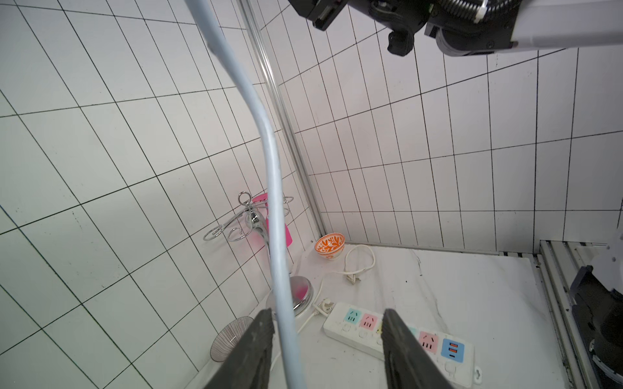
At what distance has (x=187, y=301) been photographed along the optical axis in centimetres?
55.6

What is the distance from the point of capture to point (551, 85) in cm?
44.2

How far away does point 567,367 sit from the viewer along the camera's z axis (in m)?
0.34

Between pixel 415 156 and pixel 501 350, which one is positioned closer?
pixel 501 350

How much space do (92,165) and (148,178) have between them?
91 millimetres

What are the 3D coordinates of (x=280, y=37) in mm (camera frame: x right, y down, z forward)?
(-134, -477, 700)

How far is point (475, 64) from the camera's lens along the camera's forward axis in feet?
1.60

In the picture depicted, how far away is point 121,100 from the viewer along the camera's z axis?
18.59 inches

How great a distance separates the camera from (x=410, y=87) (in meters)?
0.57

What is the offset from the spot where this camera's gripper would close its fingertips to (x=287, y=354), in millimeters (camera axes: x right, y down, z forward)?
(-13, 5, -14)

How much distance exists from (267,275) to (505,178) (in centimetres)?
75.0

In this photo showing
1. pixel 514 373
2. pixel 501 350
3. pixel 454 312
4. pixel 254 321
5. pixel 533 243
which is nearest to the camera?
pixel 254 321

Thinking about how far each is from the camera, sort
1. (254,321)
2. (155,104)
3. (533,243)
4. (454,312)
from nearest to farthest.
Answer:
(254,321), (454,312), (155,104), (533,243)

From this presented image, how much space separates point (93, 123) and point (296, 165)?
0.57 metres

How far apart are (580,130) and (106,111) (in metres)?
0.98

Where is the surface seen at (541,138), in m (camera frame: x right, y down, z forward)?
(0.486, -0.119, 0.485)

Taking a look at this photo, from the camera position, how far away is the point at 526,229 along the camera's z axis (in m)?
0.57

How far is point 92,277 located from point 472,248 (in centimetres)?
93.8

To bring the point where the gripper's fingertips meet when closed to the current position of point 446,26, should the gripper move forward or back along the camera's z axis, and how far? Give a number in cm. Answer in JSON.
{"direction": "forward", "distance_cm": 12.5}

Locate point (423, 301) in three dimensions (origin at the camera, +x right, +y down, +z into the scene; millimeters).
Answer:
(243, 237, 524)

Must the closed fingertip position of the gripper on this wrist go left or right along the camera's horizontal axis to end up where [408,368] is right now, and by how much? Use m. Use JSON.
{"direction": "right", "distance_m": 0.025}

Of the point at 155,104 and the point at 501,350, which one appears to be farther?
the point at 155,104

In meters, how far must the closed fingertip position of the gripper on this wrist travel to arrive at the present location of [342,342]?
0.48

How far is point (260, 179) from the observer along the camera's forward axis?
0.76 metres

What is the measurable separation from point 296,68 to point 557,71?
642mm

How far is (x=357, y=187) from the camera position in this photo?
0.80 metres

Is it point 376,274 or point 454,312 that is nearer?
point 454,312
